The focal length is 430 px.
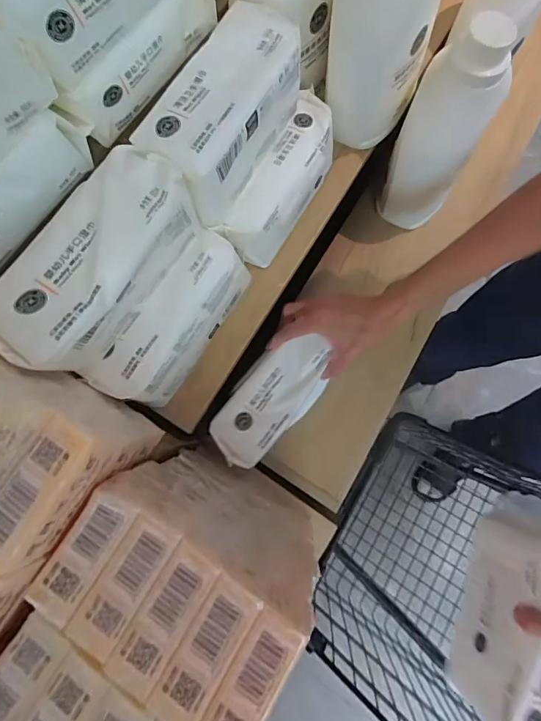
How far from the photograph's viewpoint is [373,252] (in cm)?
64.9

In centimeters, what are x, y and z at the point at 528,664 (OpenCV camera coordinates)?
(24.3, 26.7, 45.1)

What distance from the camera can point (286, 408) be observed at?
532 millimetres

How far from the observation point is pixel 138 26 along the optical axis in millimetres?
334

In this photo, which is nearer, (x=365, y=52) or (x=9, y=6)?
(x=9, y=6)

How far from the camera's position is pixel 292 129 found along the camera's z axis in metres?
0.436

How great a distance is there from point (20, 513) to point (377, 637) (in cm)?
71.0

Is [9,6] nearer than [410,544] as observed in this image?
Yes

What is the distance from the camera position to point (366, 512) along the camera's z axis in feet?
2.901

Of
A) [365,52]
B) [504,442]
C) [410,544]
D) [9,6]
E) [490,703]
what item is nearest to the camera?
[9,6]

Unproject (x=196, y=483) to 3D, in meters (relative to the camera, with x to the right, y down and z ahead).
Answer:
(-0.065, 0.103, 0.444)

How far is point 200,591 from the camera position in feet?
1.070

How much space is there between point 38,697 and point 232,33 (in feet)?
1.675

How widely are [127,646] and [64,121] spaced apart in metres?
0.389

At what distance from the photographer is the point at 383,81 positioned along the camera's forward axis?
1.833ft

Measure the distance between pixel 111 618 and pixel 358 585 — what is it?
0.664 metres

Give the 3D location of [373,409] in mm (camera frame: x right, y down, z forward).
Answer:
(153, 55, 634)

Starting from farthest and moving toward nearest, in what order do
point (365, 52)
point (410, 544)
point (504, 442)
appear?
point (410, 544), point (504, 442), point (365, 52)

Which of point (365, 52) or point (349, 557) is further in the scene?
point (349, 557)

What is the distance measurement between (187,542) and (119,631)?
6.3 cm

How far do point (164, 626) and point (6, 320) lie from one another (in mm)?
233

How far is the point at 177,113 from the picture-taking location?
1.101 feet

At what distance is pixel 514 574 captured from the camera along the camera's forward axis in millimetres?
488
